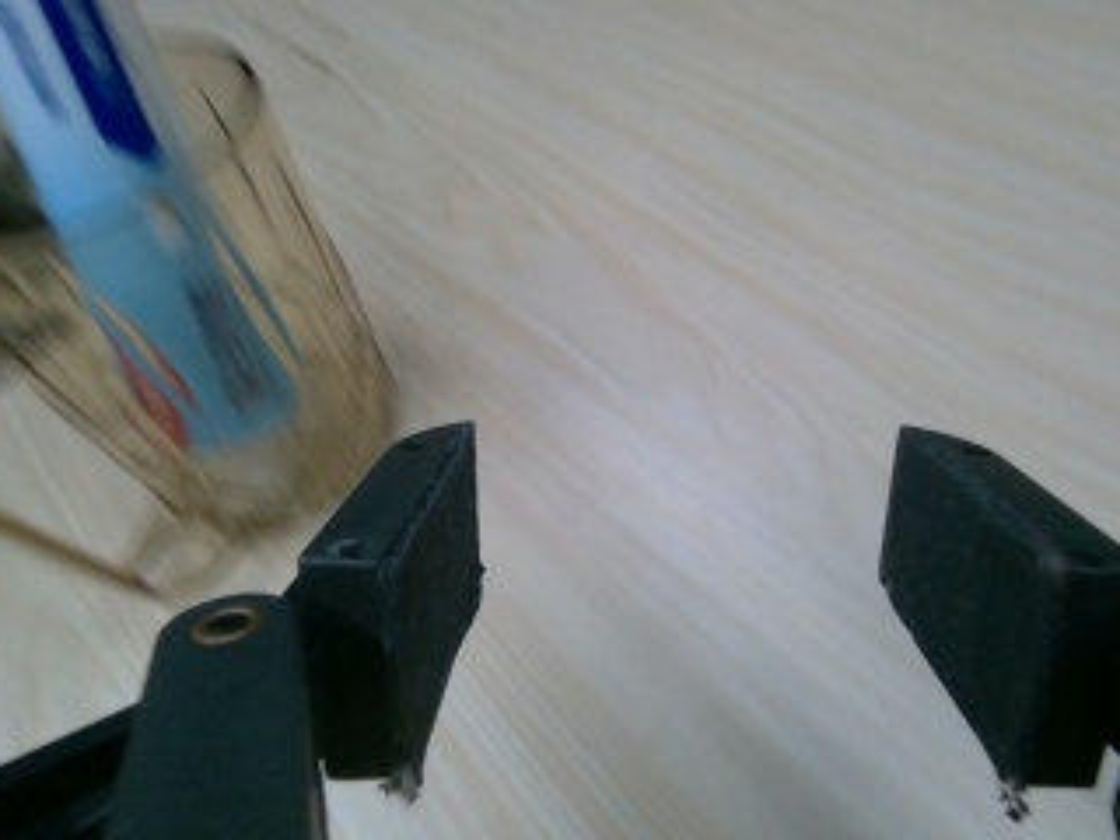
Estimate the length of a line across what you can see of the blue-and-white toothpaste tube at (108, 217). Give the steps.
Actual size: about 2.8 cm
Edges: (60, 240), (197, 178)
Size in the image = sqrt((197 - 60)^2 + (240 - 178)^2) = 150 px
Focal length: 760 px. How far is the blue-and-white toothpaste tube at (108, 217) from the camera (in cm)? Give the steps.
Depth = focal length * actual size / size in the image = 760 * 2.8 / 150 = 14.2 cm
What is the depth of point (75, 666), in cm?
19.2
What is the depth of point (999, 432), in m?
0.20
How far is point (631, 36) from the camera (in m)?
0.36
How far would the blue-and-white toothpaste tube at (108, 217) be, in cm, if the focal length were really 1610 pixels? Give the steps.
Depth = focal length * actual size / size in the image = 1610 * 2.8 / 150 = 30.1 cm
